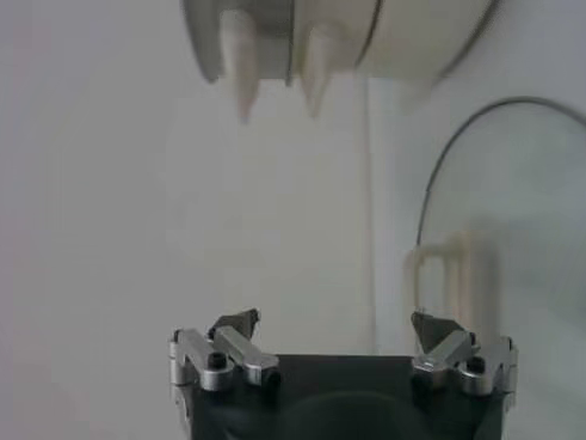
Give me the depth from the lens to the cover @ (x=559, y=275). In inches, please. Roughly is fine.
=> 9 inches
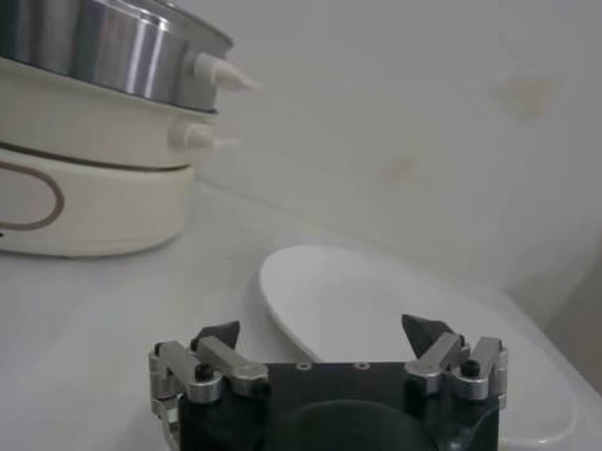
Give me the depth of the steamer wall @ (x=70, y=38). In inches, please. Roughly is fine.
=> 11 inches
